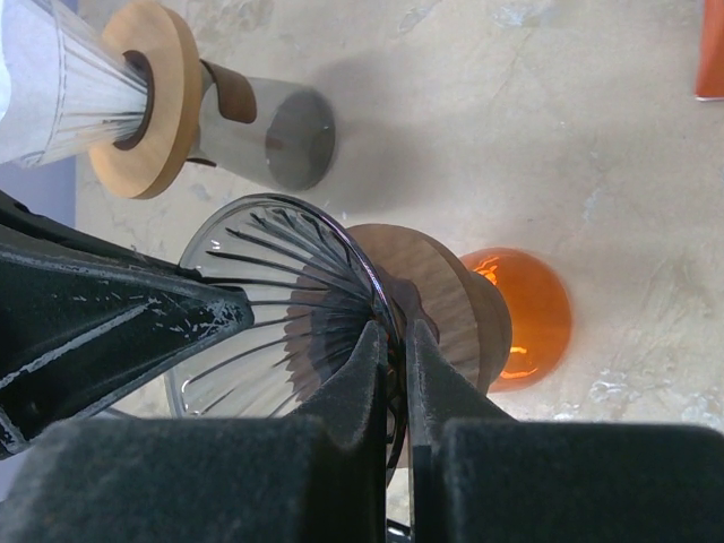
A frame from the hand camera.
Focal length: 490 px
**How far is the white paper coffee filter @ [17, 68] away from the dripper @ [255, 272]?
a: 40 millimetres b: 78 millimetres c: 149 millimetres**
c

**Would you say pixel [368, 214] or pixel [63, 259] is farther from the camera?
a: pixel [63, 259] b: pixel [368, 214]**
b

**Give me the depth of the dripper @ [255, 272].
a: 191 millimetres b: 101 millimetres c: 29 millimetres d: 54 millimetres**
a

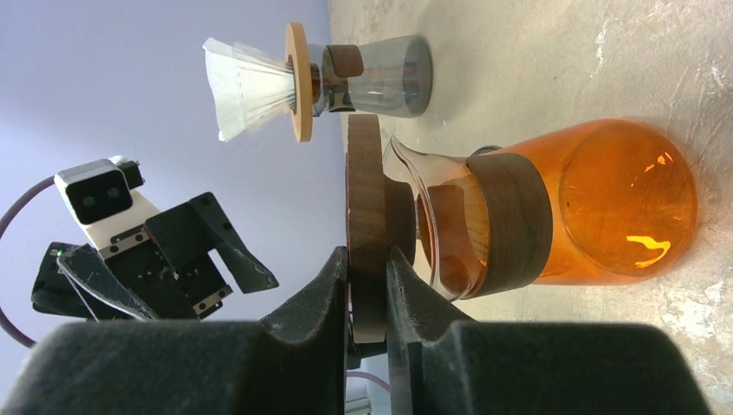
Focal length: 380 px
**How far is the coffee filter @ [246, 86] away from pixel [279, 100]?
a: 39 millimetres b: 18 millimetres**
a

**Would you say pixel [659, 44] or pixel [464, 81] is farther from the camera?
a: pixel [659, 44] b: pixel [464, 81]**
b

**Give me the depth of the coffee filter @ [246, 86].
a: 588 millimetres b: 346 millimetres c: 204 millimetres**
b

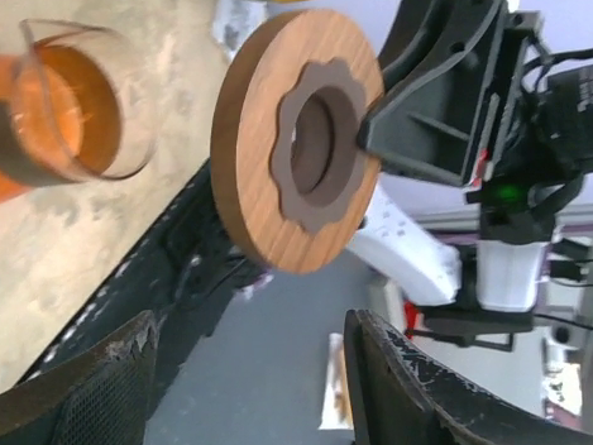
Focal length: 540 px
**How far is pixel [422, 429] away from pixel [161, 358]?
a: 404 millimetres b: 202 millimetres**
a

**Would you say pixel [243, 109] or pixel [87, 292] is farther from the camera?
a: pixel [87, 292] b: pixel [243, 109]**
a

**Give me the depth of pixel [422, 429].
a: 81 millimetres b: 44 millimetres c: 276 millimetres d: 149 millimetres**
a

